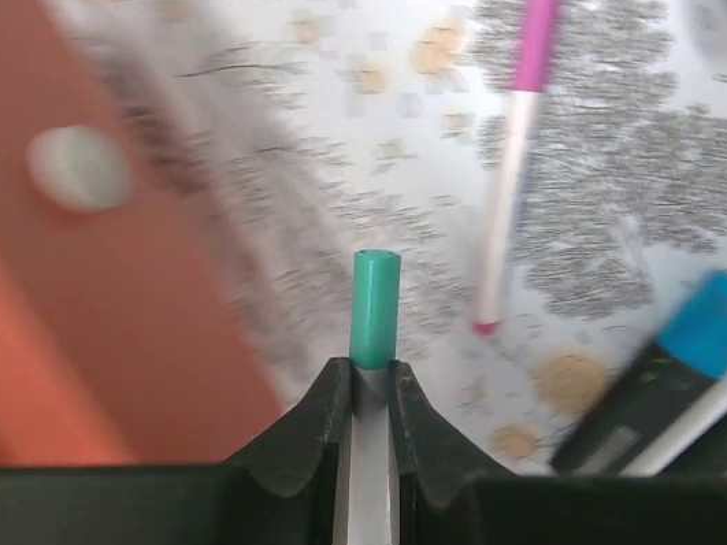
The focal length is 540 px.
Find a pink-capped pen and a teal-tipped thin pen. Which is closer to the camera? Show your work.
Pink-capped pen: at (541, 15), depth: about 17.4 cm
Teal-tipped thin pen: at (377, 267), depth: about 13.3 cm
Compare the depths: 13.3 < 17.4
Closer: teal-tipped thin pen
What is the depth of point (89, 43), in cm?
23.3
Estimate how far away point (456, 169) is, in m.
0.208
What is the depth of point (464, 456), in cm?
8.3
